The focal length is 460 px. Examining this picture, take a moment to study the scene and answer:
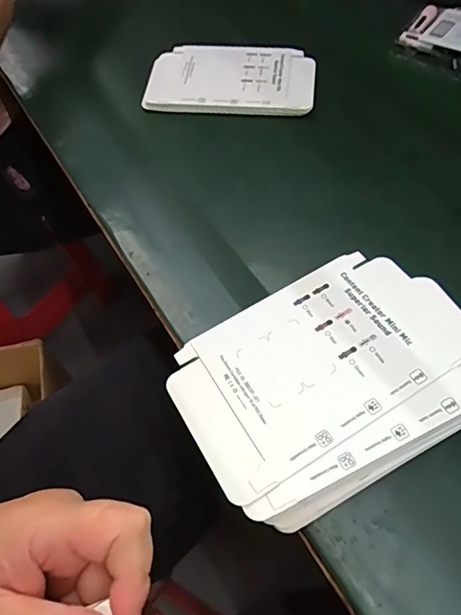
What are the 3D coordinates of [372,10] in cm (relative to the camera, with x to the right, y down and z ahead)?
(30.7, -64.3, 100.2)

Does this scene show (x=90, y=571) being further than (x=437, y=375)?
No

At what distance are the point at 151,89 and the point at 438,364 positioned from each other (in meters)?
0.47

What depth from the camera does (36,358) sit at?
96.1 cm

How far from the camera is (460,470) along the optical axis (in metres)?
0.34

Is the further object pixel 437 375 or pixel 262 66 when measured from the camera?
pixel 262 66

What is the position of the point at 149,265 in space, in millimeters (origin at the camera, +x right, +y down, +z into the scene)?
(-79, -41, 448)

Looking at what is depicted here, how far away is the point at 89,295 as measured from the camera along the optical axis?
1.21 m

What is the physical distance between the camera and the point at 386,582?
0.31 metres

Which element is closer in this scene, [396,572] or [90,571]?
[90,571]

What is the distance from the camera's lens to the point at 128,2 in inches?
31.33

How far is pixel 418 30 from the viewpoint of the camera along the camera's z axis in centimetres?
60.4

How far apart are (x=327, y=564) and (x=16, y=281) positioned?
1084mm

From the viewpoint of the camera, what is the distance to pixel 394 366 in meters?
0.31

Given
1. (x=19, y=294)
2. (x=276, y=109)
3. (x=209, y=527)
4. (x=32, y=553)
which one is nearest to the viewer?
(x=32, y=553)

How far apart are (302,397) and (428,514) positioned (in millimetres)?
129

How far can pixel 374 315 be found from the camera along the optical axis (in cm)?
33.2

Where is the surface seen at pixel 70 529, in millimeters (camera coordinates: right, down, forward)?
(-66, 92, 192)

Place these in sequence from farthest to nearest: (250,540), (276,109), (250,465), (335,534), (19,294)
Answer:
(19,294) > (250,540) > (276,109) > (335,534) > (250,465)

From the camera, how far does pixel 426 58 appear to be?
58.9 centimetres

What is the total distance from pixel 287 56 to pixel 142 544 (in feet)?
1.89

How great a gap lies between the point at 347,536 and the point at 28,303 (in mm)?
1068

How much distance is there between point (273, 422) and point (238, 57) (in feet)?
1.58
